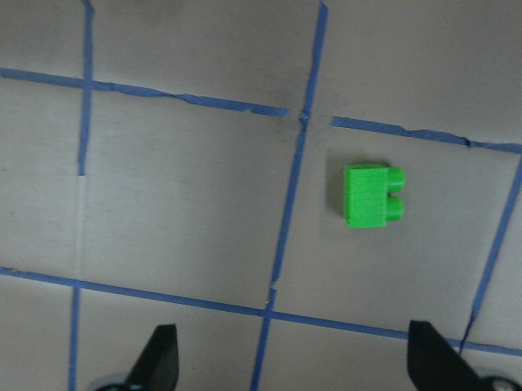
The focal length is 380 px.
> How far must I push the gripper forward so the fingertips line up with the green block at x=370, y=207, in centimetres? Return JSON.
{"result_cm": 23.6}
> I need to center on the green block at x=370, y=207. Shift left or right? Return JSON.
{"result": "right"}
